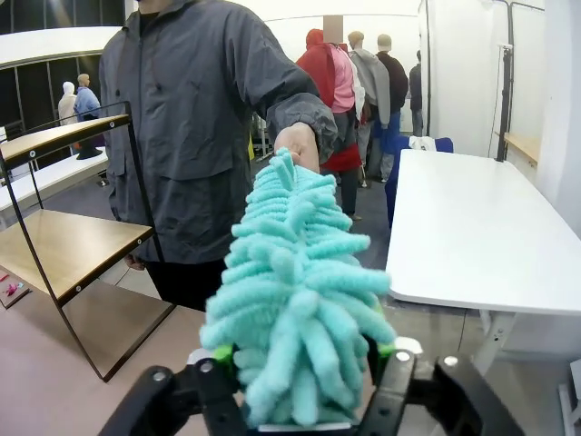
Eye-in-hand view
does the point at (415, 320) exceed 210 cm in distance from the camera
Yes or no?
no
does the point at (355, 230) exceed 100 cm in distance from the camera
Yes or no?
yes
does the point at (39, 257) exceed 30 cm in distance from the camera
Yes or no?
yes
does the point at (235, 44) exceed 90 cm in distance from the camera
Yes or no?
no
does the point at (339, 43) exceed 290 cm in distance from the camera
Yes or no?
no
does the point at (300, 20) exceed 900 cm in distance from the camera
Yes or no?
no
